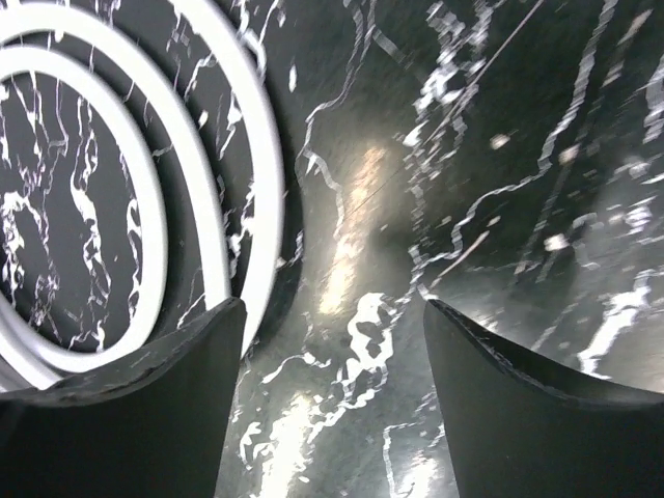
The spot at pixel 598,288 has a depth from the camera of 16.7 centimetres.
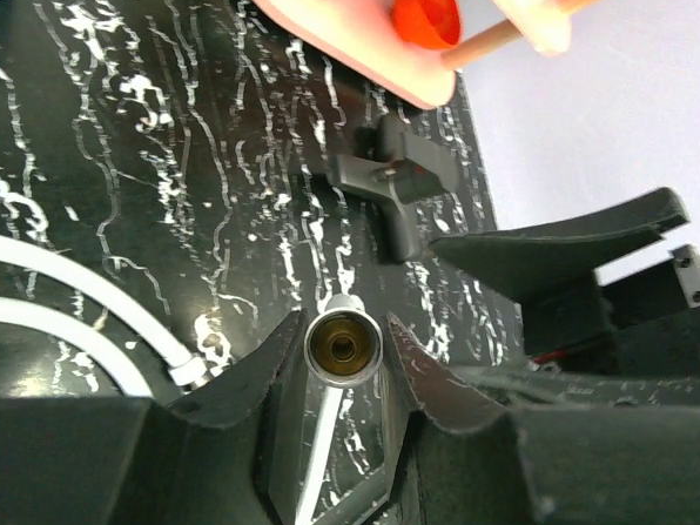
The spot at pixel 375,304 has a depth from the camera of 50.9 centimetres.
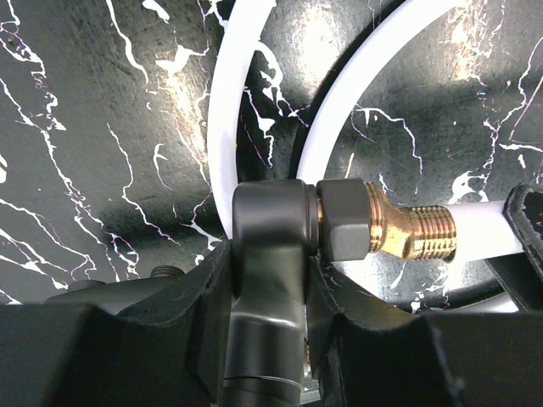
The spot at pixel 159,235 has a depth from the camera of 19.9 centimetres.
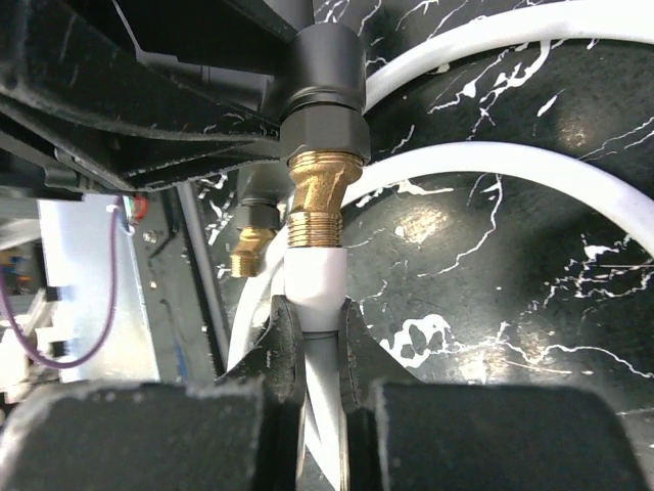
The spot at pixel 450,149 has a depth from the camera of 19.8 centimetres.
